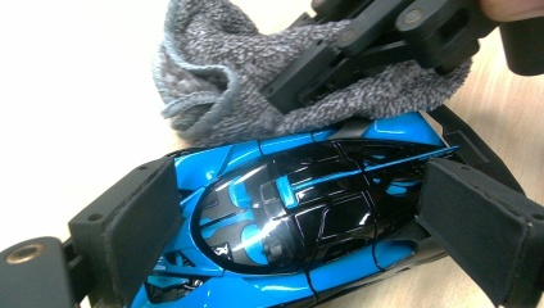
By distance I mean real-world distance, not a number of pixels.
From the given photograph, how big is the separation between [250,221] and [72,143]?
0.336ft

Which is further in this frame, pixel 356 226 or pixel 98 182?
pixel 98 182

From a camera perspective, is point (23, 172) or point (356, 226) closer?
point (356, 226)

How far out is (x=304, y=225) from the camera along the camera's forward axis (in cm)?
8.9

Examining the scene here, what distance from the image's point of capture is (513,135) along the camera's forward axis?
0.166 metres

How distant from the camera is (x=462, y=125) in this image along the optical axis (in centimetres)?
11.6

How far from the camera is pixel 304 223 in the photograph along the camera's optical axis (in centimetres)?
8.9

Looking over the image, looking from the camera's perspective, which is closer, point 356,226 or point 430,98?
point 356,226

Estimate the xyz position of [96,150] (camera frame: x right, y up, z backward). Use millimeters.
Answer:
(-84, 2, -132)

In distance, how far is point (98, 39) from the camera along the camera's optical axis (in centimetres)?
18.2

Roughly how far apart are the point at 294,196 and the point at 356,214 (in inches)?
0.84

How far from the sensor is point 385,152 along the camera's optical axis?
0.106m

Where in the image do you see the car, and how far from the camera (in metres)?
(302,212), 0.092 metres

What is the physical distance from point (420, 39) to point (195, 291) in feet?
0.327

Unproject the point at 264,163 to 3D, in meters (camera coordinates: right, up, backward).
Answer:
(-0.003, -0.003, -0.103)

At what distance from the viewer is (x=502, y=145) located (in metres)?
0.160

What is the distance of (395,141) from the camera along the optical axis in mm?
112

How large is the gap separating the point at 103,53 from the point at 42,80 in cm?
3.7
